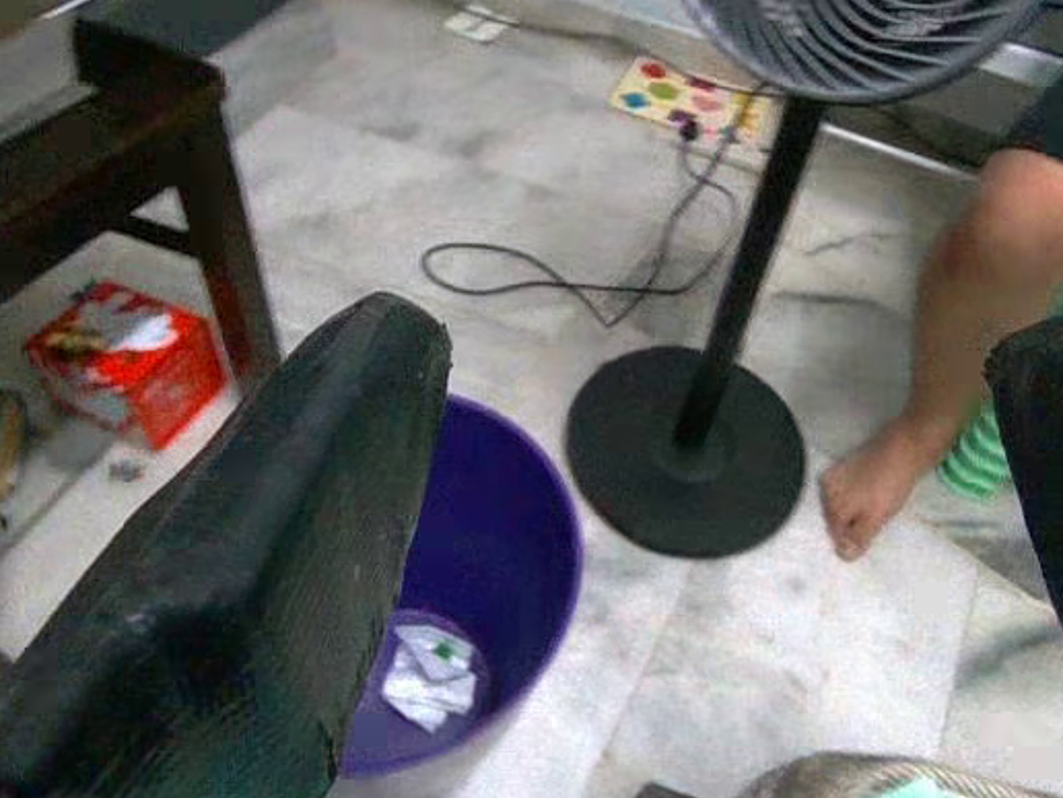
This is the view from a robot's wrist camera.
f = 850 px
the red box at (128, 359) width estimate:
0.159 metres
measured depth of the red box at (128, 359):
0.840 metres
